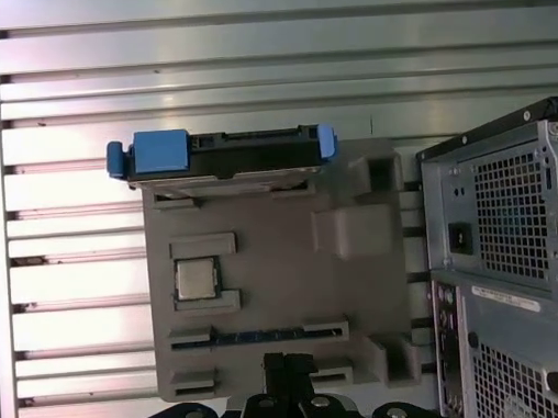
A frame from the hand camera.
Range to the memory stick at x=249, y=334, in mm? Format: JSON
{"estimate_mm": 361}

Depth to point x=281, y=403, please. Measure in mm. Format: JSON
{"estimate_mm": 113}

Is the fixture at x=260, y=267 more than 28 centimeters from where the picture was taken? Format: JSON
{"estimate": true}

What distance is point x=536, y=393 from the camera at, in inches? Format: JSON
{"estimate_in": 9.7}

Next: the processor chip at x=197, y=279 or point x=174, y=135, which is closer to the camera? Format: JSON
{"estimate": "point x=174, y=135"}

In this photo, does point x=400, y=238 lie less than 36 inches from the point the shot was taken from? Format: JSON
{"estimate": true}

